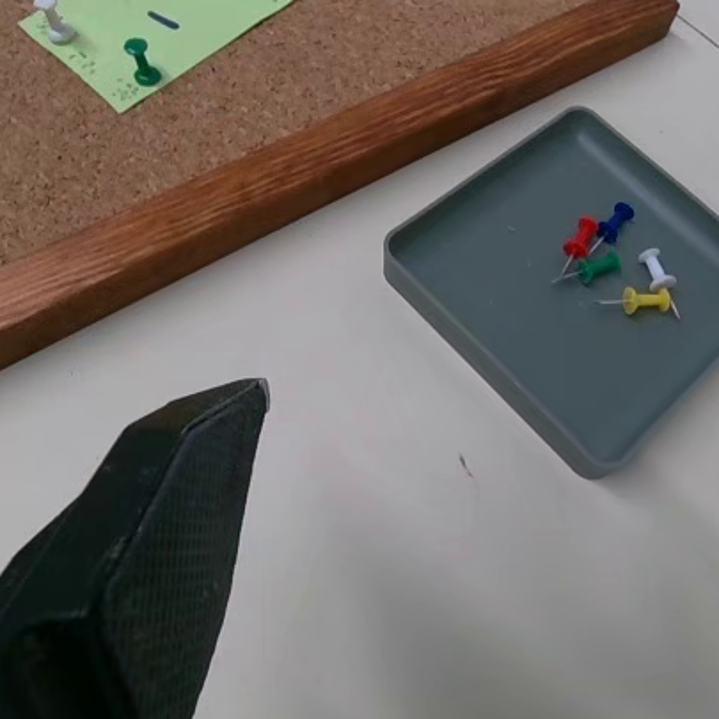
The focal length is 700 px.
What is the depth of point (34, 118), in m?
0.207
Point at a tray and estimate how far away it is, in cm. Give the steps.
Pixel: (471, 270)
Edge pixels: (477, 170), (692, 385)
Apparent span = √((692 - 477)² + (385 - 170)²) = 304 px
Physical span ≈ 9.2 cm
Distance from the camera = focal length · physical span / apparent span = 700 · 9.2 / 304 = 21.2 cm
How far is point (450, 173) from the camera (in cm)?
23.1
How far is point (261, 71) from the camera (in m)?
0.224
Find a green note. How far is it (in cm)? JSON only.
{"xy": [157, 16], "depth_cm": 22.7}
